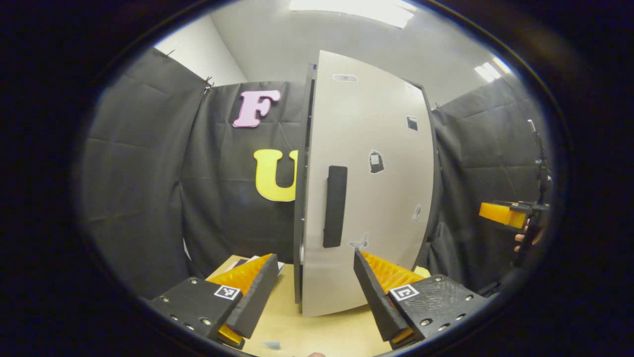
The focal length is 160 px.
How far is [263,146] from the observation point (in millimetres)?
859

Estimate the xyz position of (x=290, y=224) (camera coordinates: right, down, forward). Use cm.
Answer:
(-14.0, 26.7, 81.6)

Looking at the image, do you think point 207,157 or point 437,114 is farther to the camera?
point 437,114

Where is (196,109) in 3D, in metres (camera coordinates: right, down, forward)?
(-0.854, -0.584, 0.776)

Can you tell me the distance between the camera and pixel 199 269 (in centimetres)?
68.6

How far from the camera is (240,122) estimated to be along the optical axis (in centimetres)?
85.8

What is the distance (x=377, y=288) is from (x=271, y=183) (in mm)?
798

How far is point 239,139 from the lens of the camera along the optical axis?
33.18 inches

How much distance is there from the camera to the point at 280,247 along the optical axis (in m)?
0.808

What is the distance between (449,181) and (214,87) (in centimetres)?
194.3

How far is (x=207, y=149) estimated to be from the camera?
2.587 ft

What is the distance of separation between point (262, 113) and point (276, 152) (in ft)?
1.102

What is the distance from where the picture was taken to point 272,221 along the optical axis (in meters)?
0.807

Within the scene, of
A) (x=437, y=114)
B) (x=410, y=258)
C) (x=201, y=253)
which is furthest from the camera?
(x=437, y=114)

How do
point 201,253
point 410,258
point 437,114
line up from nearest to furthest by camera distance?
point 410,258 < point 201,253 < point 437,114

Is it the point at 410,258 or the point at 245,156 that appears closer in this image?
the point at 410,258

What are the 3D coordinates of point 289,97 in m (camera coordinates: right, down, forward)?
(-0.183, -0.638, 0.923)

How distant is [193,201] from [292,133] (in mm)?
768

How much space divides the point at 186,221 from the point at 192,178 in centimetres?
30.7

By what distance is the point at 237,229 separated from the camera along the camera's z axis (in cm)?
78.2

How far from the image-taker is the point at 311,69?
33.0 centimetres

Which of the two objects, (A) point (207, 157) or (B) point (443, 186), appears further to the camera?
(B) point (443, 186)

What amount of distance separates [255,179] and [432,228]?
1272 mm
